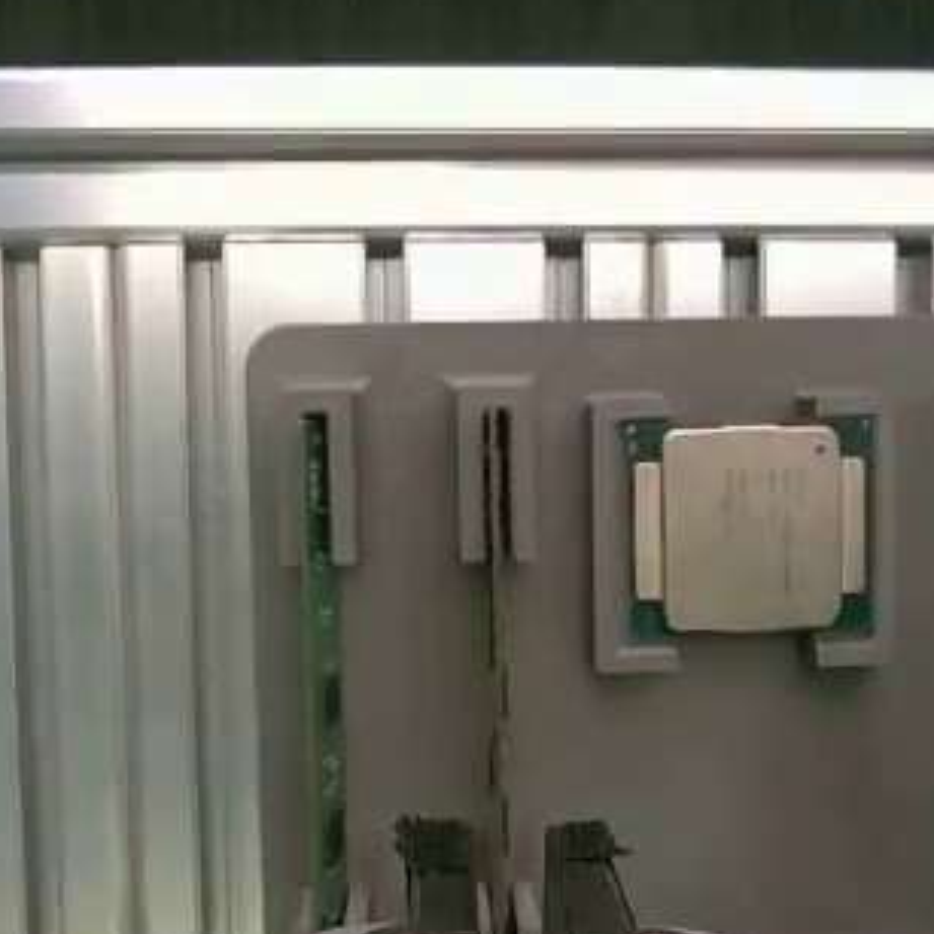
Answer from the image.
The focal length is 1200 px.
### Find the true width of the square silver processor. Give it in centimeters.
3.7 centimetres

